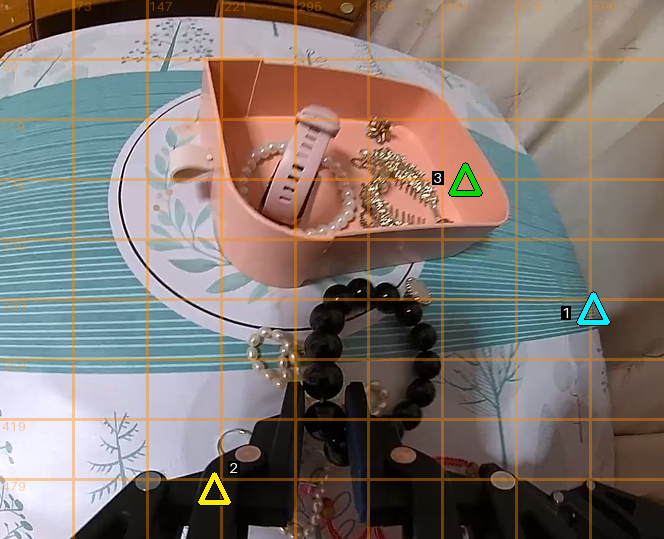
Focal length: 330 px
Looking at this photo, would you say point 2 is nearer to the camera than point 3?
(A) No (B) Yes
B
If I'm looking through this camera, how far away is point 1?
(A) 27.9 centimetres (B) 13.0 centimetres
A
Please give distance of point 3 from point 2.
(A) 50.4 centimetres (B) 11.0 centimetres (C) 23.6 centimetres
C
